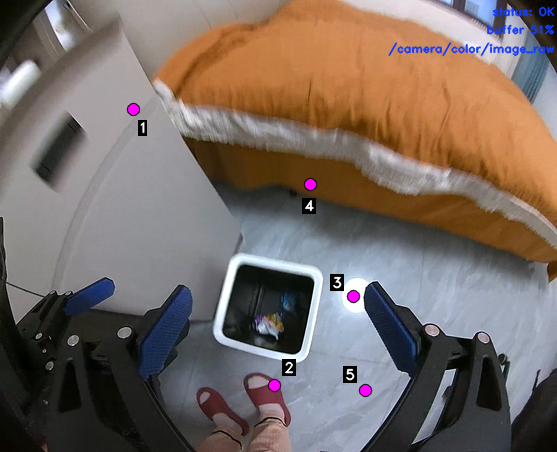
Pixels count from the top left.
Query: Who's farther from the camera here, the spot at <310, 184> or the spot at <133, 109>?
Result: The spot at <310, 184>.
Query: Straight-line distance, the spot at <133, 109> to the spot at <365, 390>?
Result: Roughly 94.0 centimeters.
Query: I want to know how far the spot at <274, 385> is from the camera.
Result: The depth is 56.9 centimeters.
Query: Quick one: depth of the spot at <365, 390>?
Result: 53.4 centimeters.
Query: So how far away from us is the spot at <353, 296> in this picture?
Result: 67.8 centimeters.
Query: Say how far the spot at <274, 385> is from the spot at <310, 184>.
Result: 66.6 centimeters or so.
